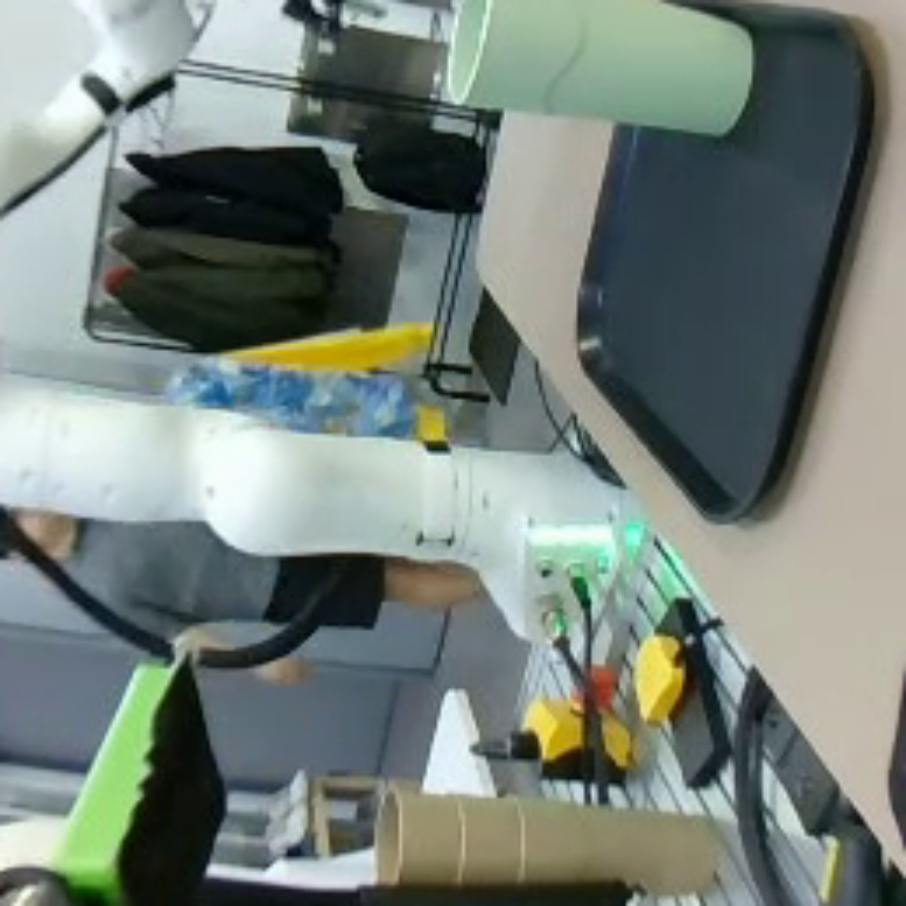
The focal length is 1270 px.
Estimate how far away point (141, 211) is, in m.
4.222
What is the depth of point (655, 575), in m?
1.083
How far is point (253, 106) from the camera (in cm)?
448.8
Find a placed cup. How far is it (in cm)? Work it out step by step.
Location: (564, 47)
Endpoints: (456, 27), (751, 63)
Apparent size = sqrt((751 - 456)^2 + (63 - 27)^2) = 297 px
True size: about 16.8 cm
Depth = focal length * true size / apparent size = 1270 * 16.8 / 297 = 71.8 cm
